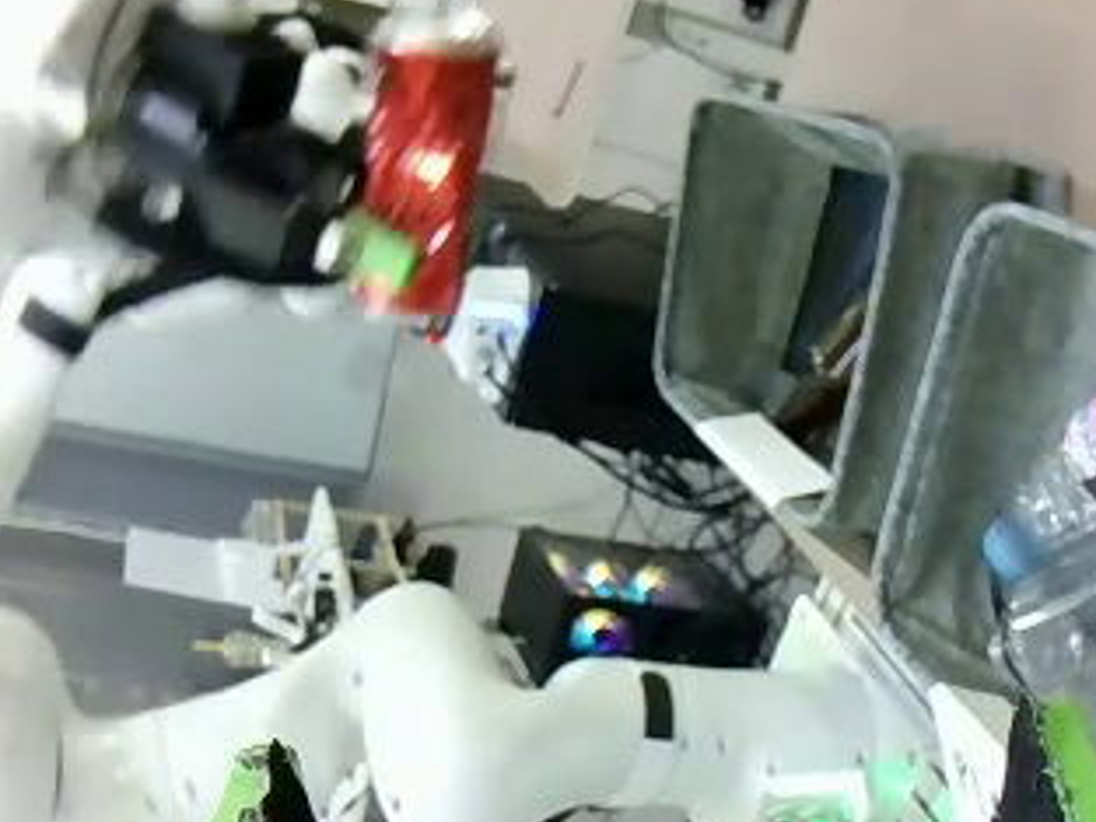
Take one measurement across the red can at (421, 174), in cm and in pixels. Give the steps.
Actual size ≈ 13.1 cm
Endpoints: (402, 312), (444, 17)
Size in the image = √((444 − 402)² + (312 − 17)²) = 298 px
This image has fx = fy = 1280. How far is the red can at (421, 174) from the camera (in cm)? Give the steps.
Depth = focal length × actual size / size in the image = 1280 × 13.1 / 298 = 56.3 cm
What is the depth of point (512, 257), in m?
1.918
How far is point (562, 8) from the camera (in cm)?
194.2
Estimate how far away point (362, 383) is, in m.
5.272
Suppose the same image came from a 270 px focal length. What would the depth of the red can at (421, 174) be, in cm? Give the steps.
Depth = focal length × actual size / size in the image = 270 × 13.1 / 298 = 11.9 cm
